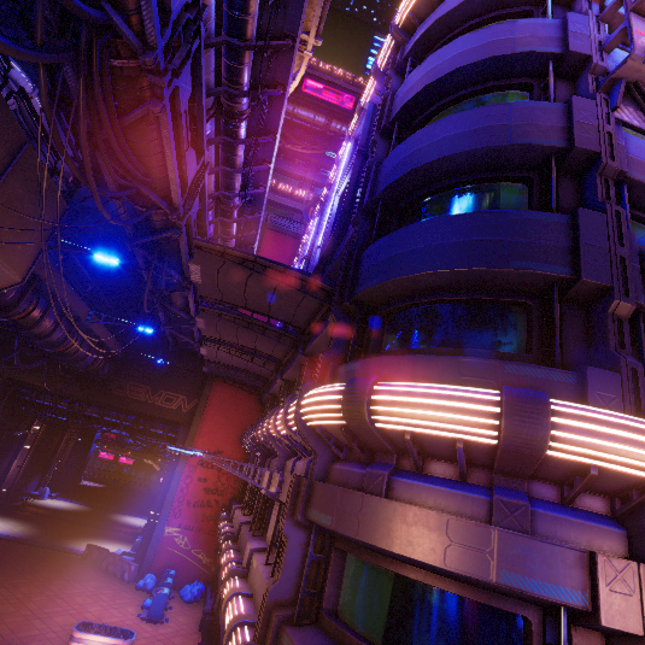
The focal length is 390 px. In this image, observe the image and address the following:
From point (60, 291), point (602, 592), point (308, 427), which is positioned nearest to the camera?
point (602, 592)

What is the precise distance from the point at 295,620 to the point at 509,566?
3.85 metres

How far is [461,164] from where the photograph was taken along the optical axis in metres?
8.49

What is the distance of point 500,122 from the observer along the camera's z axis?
8197mm

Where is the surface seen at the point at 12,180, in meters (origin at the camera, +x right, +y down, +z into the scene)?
(-7.53, -3.46, 9.11)

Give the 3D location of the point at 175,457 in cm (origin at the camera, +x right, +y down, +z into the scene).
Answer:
(-1038, 945, 2733)

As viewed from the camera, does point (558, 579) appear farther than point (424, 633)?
No

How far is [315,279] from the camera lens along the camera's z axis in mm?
10577

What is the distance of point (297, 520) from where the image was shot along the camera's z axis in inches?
294

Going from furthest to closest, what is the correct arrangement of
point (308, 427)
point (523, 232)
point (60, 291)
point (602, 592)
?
point (60, 291)
point (308, 427)
point (523, 232)
point (602, 592)

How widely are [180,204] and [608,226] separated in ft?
34.0

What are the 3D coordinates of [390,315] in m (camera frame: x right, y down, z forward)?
(1.53, -0.18, 8.81)

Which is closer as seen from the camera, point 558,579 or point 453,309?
point 558,579

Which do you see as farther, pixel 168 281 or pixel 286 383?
pixel 286 383

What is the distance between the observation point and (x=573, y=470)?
5312 mm

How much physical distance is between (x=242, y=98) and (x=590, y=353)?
1138cm

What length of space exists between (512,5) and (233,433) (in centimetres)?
2583

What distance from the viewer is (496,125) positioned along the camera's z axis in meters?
8.19

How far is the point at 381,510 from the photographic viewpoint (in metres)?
6.04

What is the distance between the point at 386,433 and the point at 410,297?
10.0 ft

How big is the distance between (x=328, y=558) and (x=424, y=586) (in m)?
1.95

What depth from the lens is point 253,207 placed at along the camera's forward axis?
18.0 meters

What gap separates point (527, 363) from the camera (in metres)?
6.06
